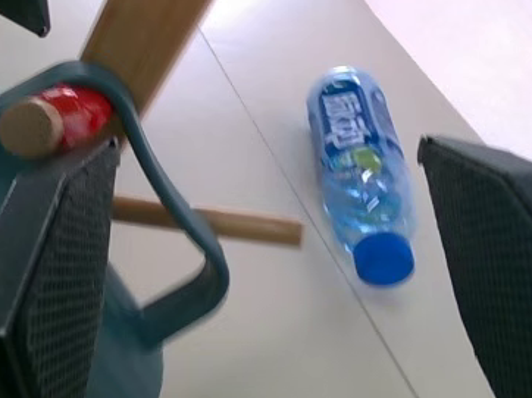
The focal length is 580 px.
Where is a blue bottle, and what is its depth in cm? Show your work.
Pixel: (362, 168)
Edge pixels: (320, 185), (407, 169)
Size in pixels = √((407 − 320)² + (185 − 169)²) = 88 px
Real size ≈ 6.4 cm
Distance from the camera = focal length × real size ÷ size in pixels = 580 × 6.4 ÷ 88 = 42.2 cm
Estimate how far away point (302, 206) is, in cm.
44.3
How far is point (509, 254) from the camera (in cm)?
7.3
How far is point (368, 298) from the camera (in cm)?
39.7
